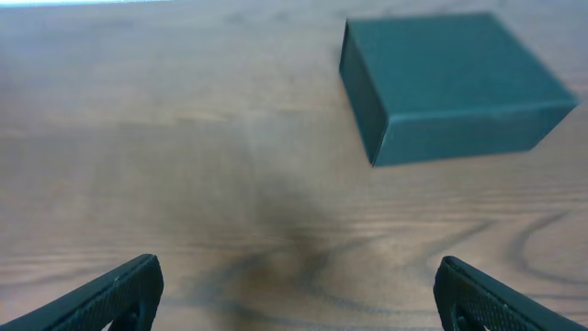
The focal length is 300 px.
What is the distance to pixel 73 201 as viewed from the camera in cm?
31.6

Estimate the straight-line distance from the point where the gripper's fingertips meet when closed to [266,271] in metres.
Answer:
0.20

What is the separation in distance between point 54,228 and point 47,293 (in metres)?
0.07

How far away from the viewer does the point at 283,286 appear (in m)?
0.27

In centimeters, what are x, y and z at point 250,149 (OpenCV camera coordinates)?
(-5.6, -2.0, 36.1)

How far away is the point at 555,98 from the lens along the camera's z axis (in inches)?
11.77

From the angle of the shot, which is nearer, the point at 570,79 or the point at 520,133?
the point at 520,133

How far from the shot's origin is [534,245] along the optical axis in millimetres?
295

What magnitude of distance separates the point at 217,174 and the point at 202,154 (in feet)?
0.11

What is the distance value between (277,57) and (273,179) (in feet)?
0.74

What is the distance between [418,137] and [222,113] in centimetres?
24.4

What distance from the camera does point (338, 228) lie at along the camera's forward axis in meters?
0.30

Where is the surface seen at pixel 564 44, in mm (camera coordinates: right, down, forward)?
(452, -205, 499)

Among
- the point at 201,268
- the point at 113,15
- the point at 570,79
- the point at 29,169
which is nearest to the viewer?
the point at 201,268

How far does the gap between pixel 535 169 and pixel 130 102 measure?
20.45 inches

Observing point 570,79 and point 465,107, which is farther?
point 570,79

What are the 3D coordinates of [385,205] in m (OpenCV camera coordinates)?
(0.095, 0.042, 0.319)

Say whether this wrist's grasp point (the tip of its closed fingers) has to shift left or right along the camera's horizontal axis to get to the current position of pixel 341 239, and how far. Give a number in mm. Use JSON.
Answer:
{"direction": "right", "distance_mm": 45}

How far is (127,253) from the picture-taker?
0.28m

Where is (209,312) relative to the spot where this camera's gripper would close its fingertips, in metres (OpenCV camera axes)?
(-0.074, 0.093, 0.161)

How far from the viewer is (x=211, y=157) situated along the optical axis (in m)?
0.35

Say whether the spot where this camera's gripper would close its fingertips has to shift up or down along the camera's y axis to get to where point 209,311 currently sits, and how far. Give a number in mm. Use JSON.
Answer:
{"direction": "down", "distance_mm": 92}

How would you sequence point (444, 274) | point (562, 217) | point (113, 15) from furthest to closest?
1. point (113, 15)
2. point (562, 217)
3. point (444, 274)

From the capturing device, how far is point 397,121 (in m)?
0.28

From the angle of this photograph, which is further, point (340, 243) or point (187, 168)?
point (187, 168)

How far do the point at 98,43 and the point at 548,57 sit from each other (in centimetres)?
73.1

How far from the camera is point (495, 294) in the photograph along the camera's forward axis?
6.7 cm
